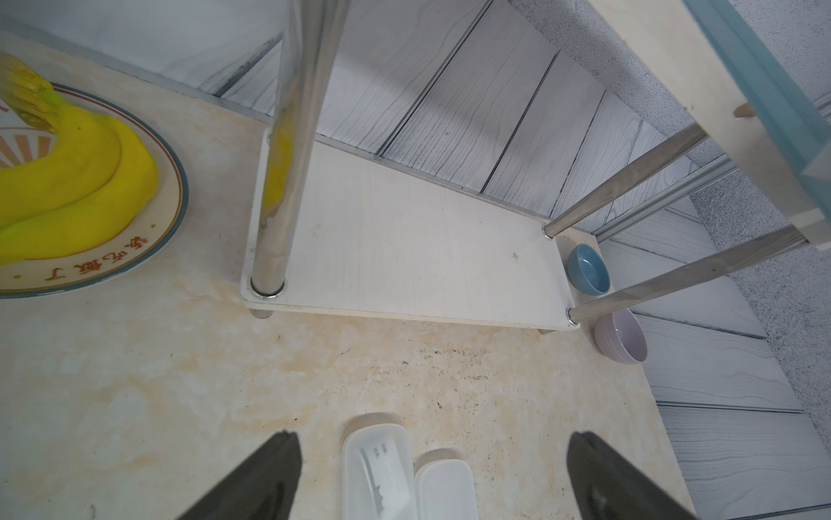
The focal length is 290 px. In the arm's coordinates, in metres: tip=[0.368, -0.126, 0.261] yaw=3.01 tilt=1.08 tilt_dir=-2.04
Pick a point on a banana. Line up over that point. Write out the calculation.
Banana: at (85, 221)
Where the gripper would land: (290, 449)
Offset right in the image ≈ -0.185 m
Offset up in the image ≈ 0.140 m
Image right, in the arm's axes = (cos(yaw), sin(yaw)) = (cos(3.01), sin(3.01)) = (-0.991, 0.131)
Image up, in the arm's axes = (-sin(yaw), cos(yaw)) = (-0.131, -0.991)
Move = offset right × image right + offset up × image up = -0.185 × (-0.991, 0.131) + 0.140 × (-0.131, -0.991) = (0.165, -0.163) m
Target = tip + move = (0.368, -0.126) + (0.165, -0.163) = (0.533, -0.289) m
Distance to move = √(0.165² + (-0.163)²) = 0.232 m
Lined up before moving (within 0.02 m)? 0.232 ≥ 0.02, so no
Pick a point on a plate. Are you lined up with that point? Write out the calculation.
Plate: at (151, 237)
Where the gripper would land: (290, 449)
Offset right in the image ≈ -0.158 m
Offset up in the image ≈ 0.160 m
Image right, in the arm's axes = (cos(yaw), sin(yaw)) = (cos(3.01), sin(3.01)) = (-0.991, 0.131)
Image up, in the arm's axes = (-sin(yaw), cos(yaw)) = (-0.131, -0.991)
Move = offset right × image right + offset up × image up = -0.158 × (-0.991, 0.131) + 0.160 × (-0.131, -0.991) = (0.136, -0.179) m
Target = tip + move = (0.368, -0.126) + (0.136, -0.179) = (0.504, -0.305) m
Distance to move = √(0.136² + (-0.179)²) = 0.225 m
Lined up (within 0.02 m)? 0.225 ≥ 0.02, so no
